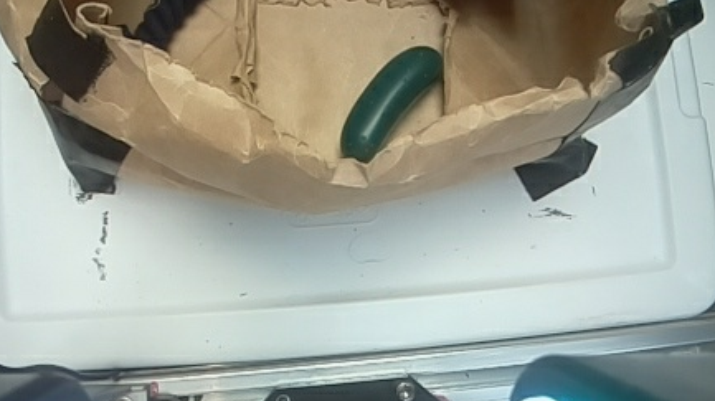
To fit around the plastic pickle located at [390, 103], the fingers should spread twenty-four millimetres.
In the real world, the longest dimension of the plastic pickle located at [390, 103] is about seventy-one millimetres.
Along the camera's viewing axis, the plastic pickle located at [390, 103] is two hundred sixty-six millimetres out.
